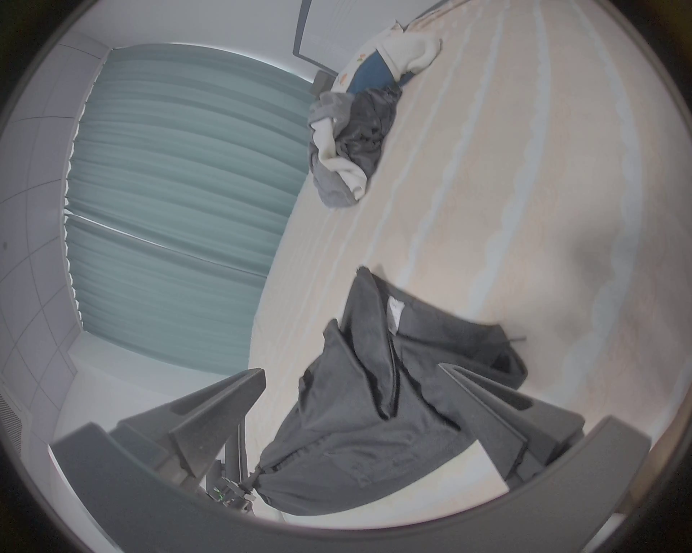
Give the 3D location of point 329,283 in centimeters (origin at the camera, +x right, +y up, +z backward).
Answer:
(-2.8, -1.2, -32.4)

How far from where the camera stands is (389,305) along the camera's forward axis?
184 mm

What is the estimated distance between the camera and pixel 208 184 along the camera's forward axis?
1163 millimetres

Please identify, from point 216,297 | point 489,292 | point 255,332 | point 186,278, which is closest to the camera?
point 489,292

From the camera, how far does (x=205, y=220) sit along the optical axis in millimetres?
1278

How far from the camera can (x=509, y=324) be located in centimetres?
8.7

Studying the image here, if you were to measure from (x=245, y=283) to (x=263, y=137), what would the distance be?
1.280m

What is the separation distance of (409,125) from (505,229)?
9.66 inches

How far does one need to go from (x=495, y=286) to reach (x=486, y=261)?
0.062 ft

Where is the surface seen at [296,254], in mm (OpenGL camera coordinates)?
(-171, 78, -639)

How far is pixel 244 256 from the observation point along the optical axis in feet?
5.064

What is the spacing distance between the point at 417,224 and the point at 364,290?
0.290 ft

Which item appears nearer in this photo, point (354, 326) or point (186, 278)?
point (354, 326)

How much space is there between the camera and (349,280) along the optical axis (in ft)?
0.881

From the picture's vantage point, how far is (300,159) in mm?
1328

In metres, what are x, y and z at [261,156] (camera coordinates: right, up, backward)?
(-0.649, 0.932, -1.221)

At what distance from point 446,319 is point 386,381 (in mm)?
72

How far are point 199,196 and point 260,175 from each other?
52.3cm

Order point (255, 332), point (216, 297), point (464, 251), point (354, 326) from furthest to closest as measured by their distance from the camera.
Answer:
point (216, 297)
point (255, 332)
point (354, 326)
point (464, 251)

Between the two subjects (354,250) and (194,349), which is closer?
(354,250)

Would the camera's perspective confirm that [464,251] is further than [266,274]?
No

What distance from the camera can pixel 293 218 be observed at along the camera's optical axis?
39.06 inches

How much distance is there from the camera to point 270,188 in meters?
1.362
